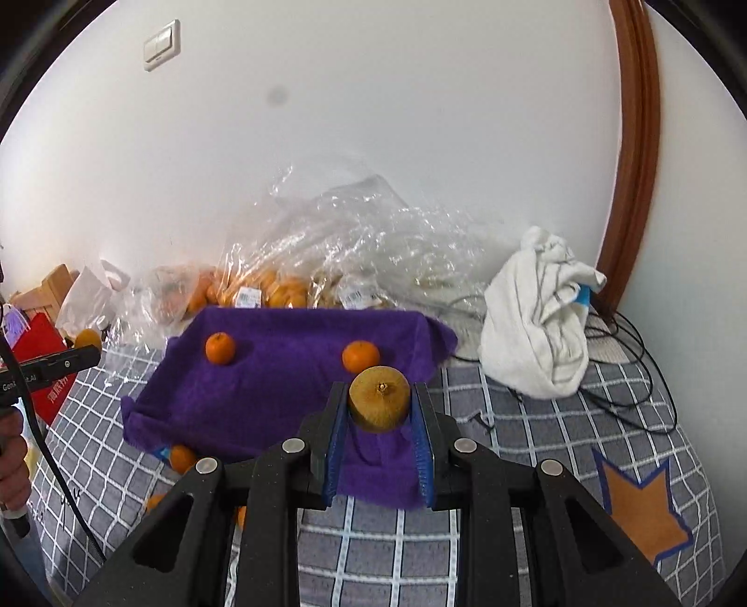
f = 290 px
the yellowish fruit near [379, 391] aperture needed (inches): 1
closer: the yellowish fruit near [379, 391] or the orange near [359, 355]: yellowish fruit
